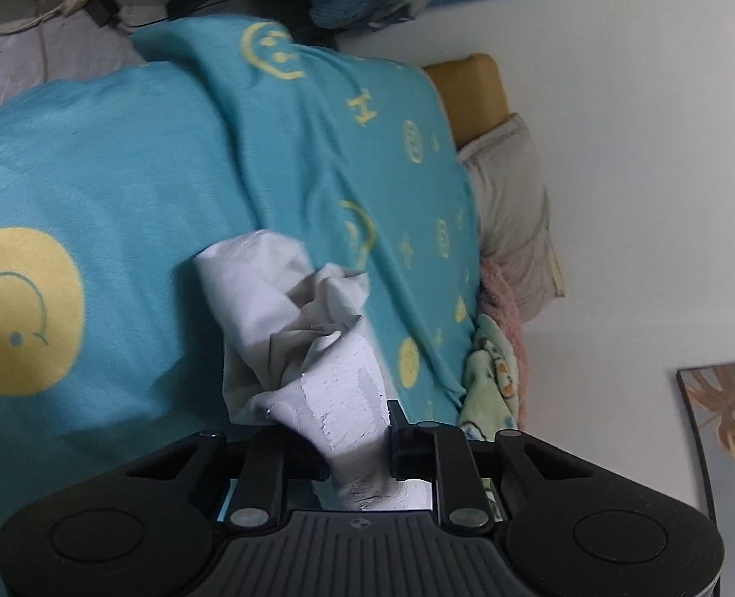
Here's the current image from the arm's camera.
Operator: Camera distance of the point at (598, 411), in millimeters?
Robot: 1046 millimeters or so.
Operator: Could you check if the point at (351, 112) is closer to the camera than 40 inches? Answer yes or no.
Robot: yes
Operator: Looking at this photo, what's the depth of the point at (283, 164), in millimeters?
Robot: It's about 267 millimeters away.
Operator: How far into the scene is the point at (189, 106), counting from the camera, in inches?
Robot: The depth is 7.8 inches.
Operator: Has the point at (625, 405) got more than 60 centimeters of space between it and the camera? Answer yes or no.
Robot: yes
